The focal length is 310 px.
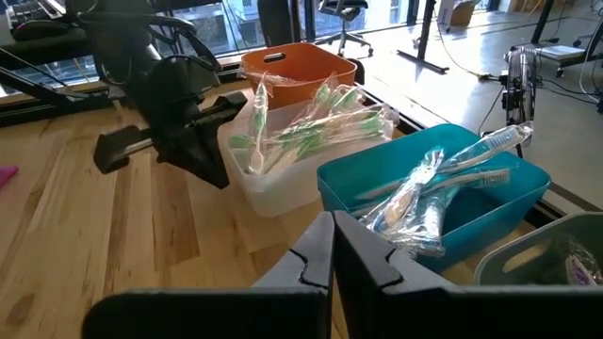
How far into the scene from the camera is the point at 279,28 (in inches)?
123.48

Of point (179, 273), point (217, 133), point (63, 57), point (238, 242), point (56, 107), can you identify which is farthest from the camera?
point (63, 57)

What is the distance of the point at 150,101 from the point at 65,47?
30.35 inches

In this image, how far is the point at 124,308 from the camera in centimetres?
3.3

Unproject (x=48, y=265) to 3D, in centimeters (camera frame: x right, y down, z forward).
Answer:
(-26.0, 9.7, 30.1)

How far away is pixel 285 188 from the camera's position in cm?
33.1

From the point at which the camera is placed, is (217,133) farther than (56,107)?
No

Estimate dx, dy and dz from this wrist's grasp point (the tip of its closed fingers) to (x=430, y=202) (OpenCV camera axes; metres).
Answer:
(0.097, 0.012, 0.158)

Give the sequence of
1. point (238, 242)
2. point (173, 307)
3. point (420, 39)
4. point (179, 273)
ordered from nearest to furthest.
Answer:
point (173, 307)
point (179, 273)
point (238, 242)
point (420, 39)

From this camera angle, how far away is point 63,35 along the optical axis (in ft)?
2.780

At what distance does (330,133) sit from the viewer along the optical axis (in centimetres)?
35.2

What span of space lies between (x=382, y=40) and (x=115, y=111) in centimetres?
360.4

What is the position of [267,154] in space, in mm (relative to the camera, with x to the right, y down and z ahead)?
(-44, -15, 332)

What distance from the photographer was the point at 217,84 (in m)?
0.318

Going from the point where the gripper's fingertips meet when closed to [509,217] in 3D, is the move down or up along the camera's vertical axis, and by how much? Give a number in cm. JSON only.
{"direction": "down", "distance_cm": 2.6}

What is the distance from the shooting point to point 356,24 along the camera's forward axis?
3680 millimetres

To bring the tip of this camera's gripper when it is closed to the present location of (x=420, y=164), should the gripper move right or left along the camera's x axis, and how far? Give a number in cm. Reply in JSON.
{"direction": "right", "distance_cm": 10.5}

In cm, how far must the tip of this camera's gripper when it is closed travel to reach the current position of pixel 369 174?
23.3

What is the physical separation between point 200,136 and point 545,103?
109.76 inches

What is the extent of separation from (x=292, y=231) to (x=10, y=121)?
598 millimetres

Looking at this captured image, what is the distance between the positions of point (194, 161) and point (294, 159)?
0.110 metres

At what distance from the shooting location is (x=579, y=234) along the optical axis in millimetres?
217

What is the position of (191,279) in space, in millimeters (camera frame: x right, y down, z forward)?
(-109, 103, 283)

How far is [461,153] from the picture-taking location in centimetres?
31.4

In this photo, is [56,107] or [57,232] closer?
[57,232]

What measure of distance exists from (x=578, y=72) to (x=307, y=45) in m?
3.299

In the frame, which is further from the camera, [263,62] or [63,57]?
[63,57]
